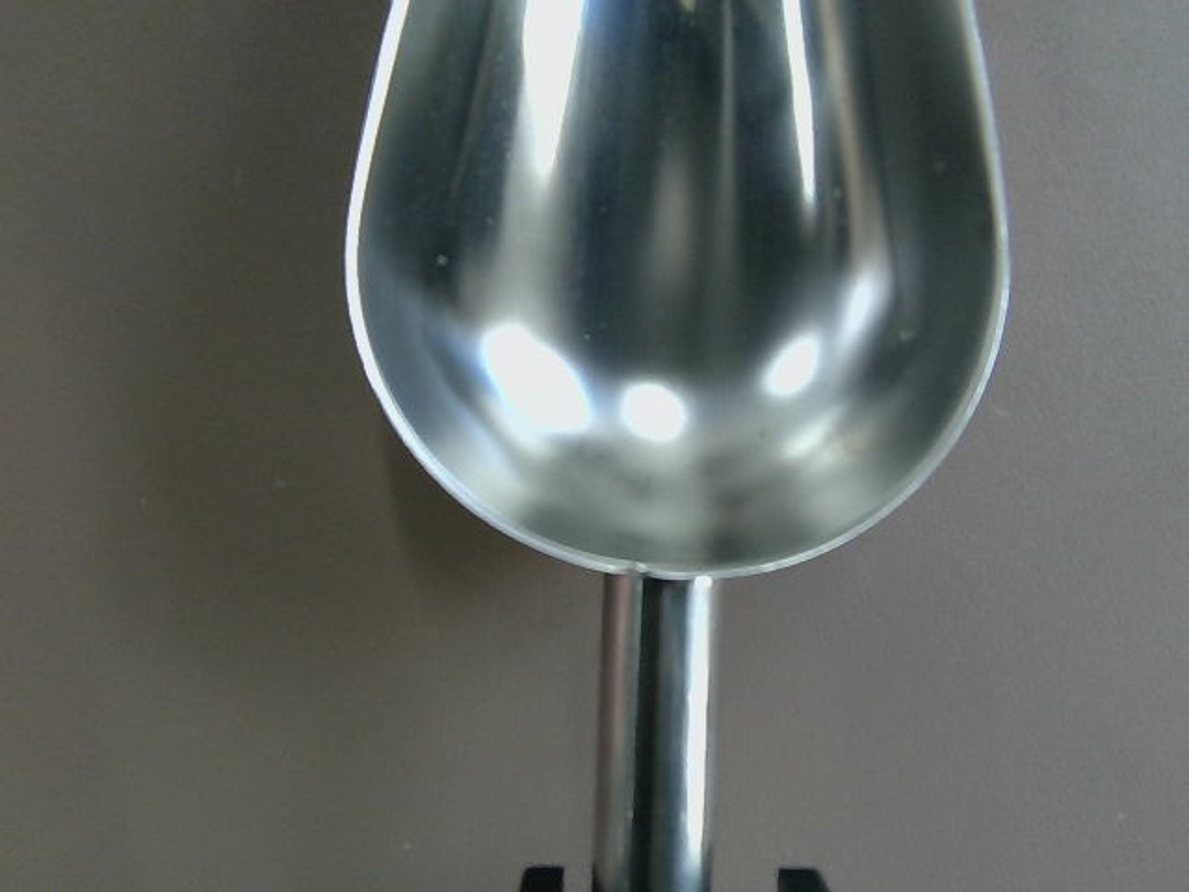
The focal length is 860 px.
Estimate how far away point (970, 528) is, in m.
0.175
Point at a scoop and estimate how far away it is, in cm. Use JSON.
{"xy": [679, 246], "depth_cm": 13.8}
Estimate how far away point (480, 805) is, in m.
0.181
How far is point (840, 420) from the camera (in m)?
0.129
